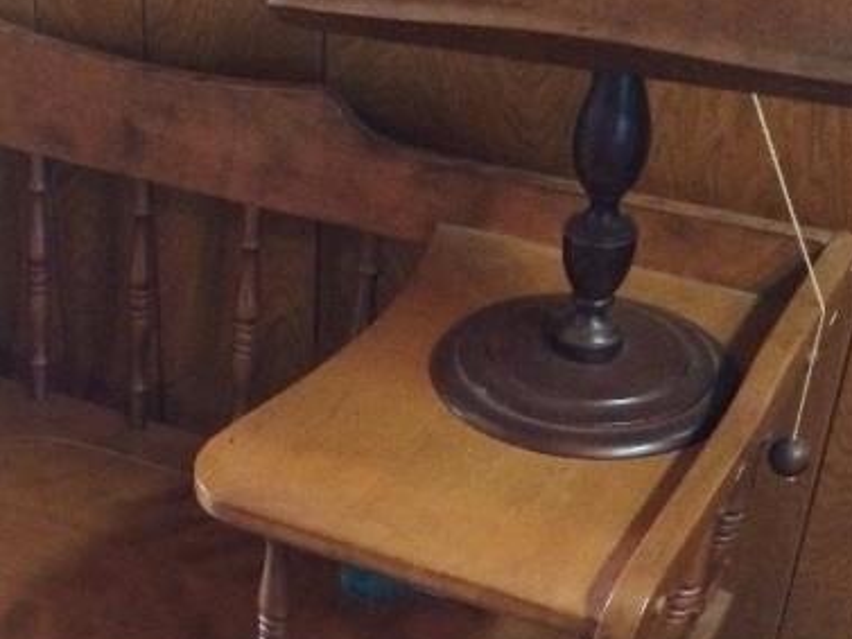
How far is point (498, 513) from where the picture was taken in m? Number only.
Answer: 1.76
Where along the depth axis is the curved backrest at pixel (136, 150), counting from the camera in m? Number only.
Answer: 2.13
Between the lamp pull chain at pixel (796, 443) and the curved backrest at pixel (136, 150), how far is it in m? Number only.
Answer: 0.60
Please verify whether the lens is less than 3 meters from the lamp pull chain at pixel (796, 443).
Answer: Yes
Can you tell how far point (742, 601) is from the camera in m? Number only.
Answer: 2.14
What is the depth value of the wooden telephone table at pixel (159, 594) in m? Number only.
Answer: 2.10
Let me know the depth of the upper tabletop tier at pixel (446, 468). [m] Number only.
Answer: 1.80
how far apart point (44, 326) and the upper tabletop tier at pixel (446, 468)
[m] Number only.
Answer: 0.59
